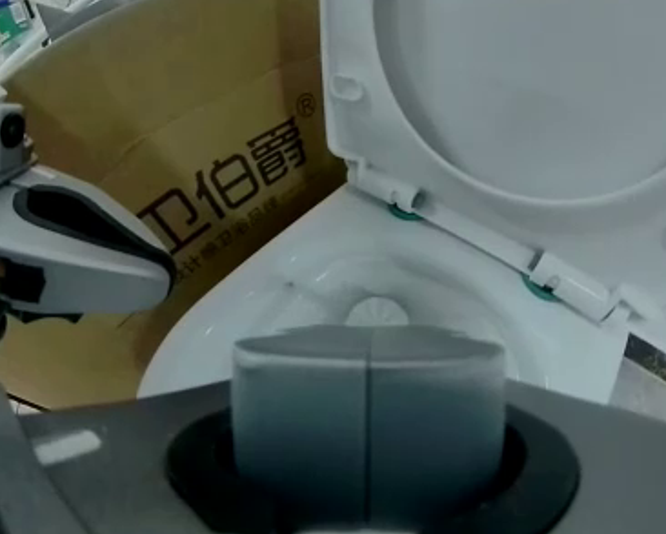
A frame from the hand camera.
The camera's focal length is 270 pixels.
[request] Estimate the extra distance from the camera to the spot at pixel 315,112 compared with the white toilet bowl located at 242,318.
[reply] 6.2 cm
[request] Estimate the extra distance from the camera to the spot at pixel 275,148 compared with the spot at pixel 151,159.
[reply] 9.3 cm
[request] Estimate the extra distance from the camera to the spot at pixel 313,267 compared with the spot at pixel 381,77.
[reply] 13.1 cm
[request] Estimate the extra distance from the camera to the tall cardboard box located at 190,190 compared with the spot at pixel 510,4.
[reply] 21.4 cm
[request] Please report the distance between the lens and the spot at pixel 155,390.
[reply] 24.1 cm
